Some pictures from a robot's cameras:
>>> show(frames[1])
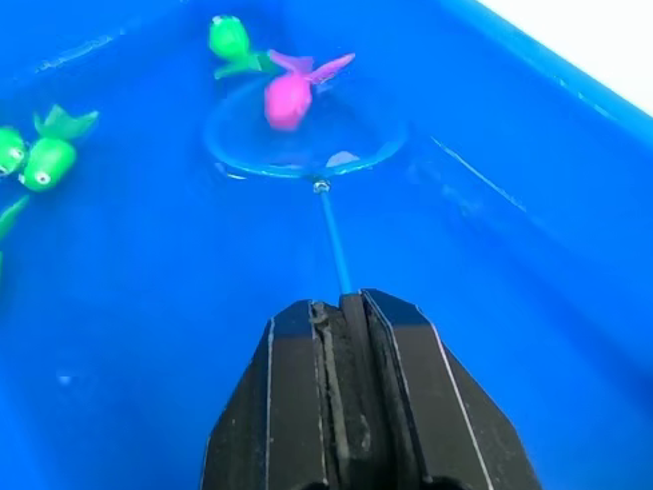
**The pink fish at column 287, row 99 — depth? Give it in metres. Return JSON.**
{"value_m": 0.197}

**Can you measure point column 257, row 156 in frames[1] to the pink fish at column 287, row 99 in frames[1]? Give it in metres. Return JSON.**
{"value_m": 0.024}

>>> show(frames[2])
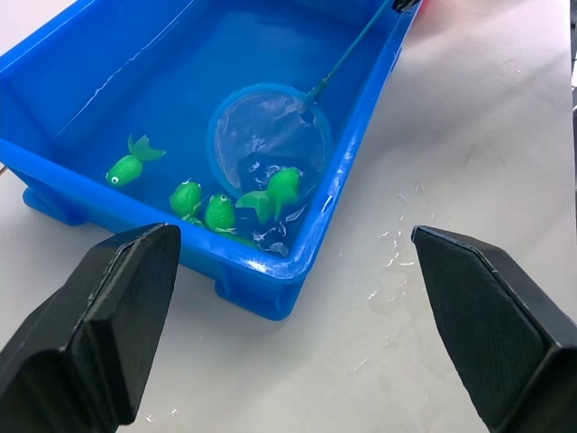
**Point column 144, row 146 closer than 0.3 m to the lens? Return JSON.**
{"value": true}

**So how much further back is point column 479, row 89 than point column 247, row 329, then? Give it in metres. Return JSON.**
{"value_m": 0.126}

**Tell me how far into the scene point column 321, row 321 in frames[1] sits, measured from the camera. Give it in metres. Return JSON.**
{"value_m": 0.079}

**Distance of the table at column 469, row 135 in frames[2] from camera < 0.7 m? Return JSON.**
{"value": true}

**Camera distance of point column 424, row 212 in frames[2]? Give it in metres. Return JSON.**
{"value_m": 0.247}

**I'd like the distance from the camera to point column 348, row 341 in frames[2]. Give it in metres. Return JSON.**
{"value_m": 0.199}

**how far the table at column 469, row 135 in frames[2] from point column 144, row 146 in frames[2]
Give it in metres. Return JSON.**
{"value_m": 0.250}

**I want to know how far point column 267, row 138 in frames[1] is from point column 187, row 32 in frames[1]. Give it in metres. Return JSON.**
{"value_m": 0.075}

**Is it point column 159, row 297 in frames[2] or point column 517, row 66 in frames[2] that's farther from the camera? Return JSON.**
{"value": "point column 517, row 66 in frames[2]"}

